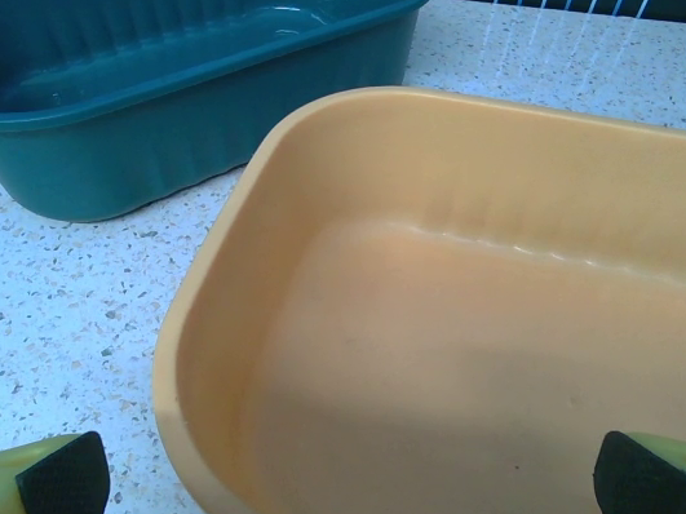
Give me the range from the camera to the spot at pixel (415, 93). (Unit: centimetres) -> 18.7
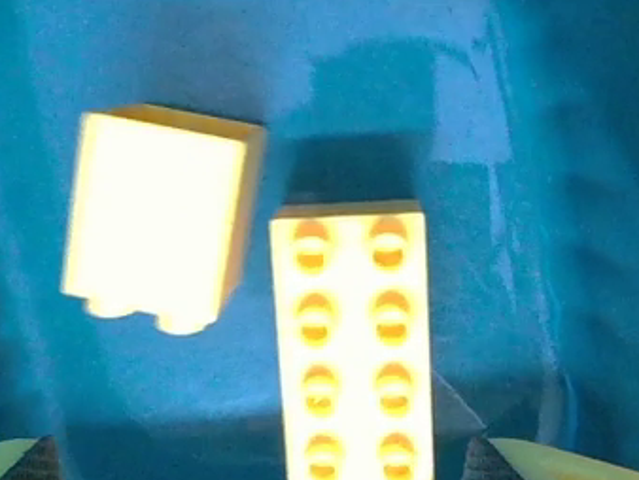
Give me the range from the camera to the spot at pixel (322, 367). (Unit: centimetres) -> 16.3
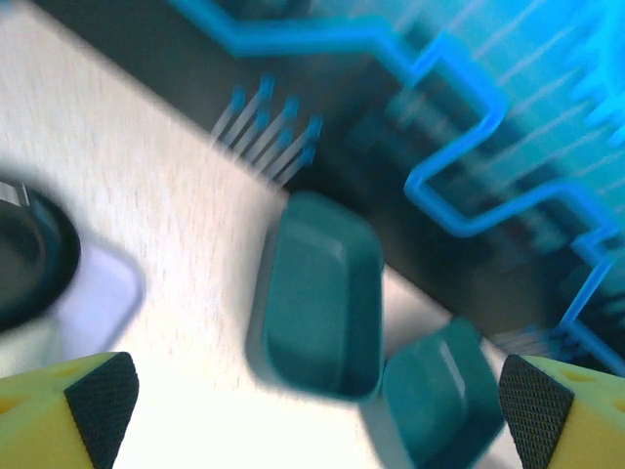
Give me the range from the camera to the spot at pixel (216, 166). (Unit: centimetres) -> 51.0
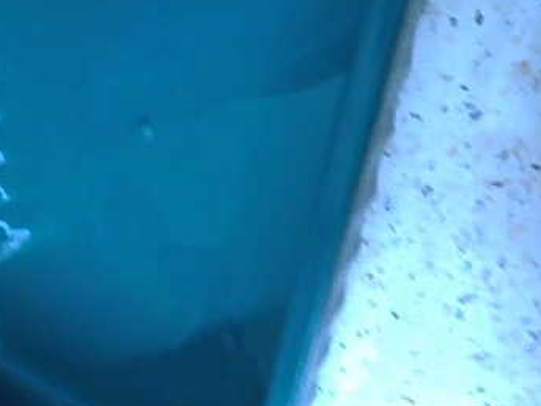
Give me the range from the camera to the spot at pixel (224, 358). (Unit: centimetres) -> 19.1
